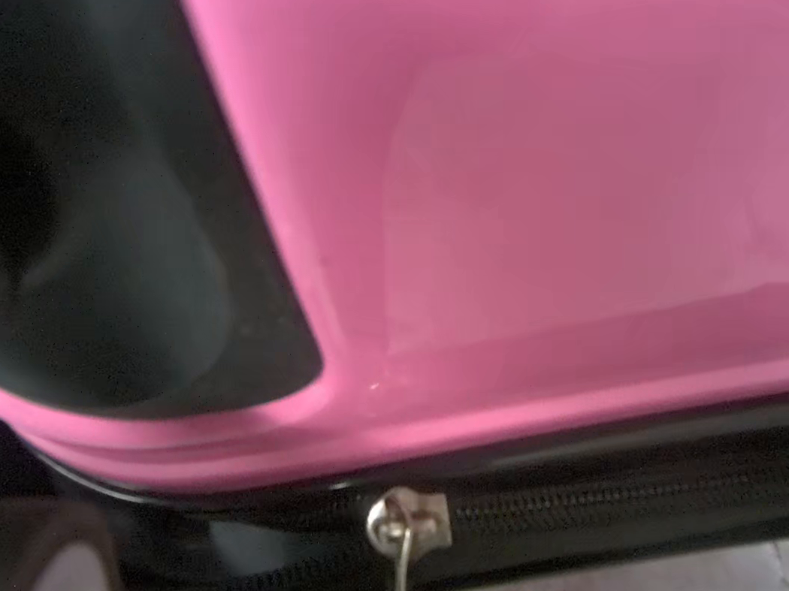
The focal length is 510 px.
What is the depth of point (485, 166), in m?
0.053
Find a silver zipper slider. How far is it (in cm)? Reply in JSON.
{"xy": [424, 526], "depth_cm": 9.0}
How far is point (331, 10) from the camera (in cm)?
4.4
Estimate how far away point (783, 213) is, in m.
0.060
